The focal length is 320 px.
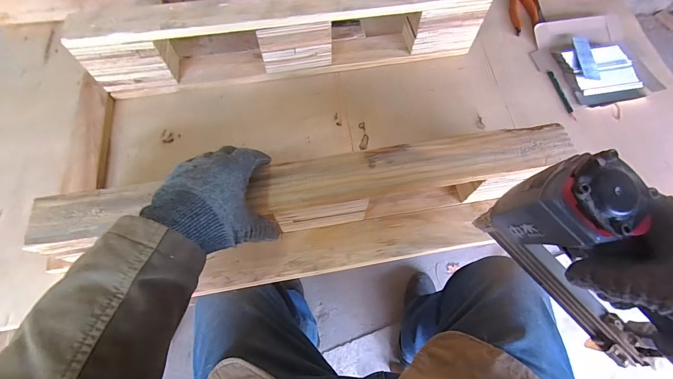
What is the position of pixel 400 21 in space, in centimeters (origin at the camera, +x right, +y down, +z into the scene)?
(12.3, -32.5, 61.4)

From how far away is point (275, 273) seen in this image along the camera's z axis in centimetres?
43.1

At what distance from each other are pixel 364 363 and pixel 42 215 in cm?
86.0

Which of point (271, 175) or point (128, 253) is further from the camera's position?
point (271, 175)

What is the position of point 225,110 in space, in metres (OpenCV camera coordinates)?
(-0.193, -0.138, 0.553)

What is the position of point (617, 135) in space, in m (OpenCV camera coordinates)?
(0.461, -0.089, 0.521)

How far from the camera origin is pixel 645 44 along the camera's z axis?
0.609 metres

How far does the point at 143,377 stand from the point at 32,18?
73.4cm

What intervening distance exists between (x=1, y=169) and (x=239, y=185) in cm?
47.5

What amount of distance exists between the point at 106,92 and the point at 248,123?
247 millimetres

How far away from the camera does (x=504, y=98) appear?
0.573 meters

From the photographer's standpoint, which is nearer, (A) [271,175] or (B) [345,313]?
(A) [271,175]

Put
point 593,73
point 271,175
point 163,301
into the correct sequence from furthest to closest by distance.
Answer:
point 593,73 → point 271,175 → point 163,301

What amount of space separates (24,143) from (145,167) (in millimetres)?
228

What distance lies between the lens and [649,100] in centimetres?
56.6

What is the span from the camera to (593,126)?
0.536 meters

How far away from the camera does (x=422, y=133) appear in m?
0.543

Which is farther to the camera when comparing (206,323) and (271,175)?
(206,323)

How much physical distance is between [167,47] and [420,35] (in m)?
0.425

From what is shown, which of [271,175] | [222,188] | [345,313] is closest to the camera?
[222,188]

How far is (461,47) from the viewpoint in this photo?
0.592 m

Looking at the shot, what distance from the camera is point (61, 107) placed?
576mm

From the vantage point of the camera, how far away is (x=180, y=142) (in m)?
0.531
